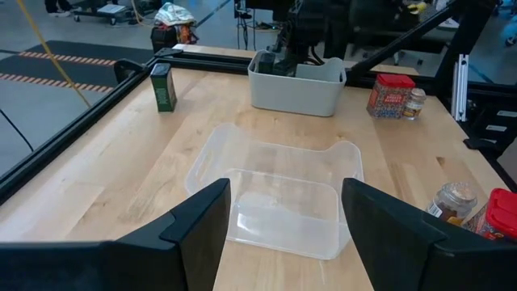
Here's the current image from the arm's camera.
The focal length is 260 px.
In normalised coordinates running from -1 at the left edge to +1 at the right edge, is the round jar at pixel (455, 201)'s horizontal coordinate negative or positive? positive
If a vertical line through the gripper splits the frame and I delete the piece holding the round jar, is it the right or left piece that gets deleted? right
